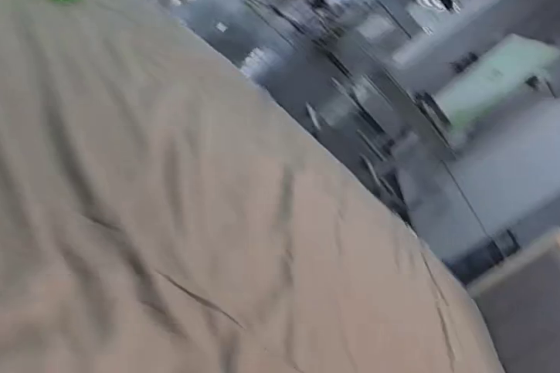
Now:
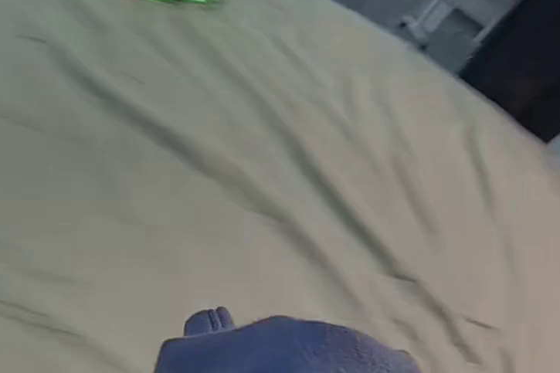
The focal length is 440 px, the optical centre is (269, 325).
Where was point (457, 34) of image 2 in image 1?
[357, 135]
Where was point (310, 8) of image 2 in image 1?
[170, 32]
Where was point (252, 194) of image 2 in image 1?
out of view
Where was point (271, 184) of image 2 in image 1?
[6, 119]
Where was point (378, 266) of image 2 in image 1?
[89, 212]
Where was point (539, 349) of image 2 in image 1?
[305, 360]
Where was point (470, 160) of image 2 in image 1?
[280, 185]
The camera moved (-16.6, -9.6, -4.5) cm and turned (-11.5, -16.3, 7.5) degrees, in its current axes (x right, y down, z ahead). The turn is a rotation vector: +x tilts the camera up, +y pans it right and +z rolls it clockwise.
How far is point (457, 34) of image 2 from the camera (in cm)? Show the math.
Match in image 1: (357, 135)
Lens distortion: too large to triangulate
Depth by eye ≈ 368.0 cm
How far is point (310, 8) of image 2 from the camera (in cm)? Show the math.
Match in image 1: (170, 32)
Lens distortion: too large to triangulate
Depth by eye ≈ 68.4 cm
